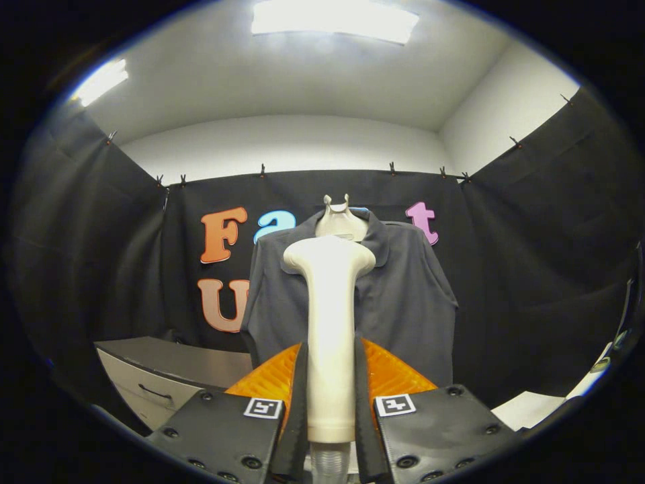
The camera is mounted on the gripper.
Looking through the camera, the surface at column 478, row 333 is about 38.7 inches away.
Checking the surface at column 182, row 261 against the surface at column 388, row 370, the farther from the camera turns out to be the surface at column 182, row 261.
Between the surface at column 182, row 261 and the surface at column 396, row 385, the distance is 49.2 inches.
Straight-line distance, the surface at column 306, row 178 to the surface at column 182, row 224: 32.2 inches.
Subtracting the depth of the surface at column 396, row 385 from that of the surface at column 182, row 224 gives 40.8 inches.
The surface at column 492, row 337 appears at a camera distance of 36.2 inches.
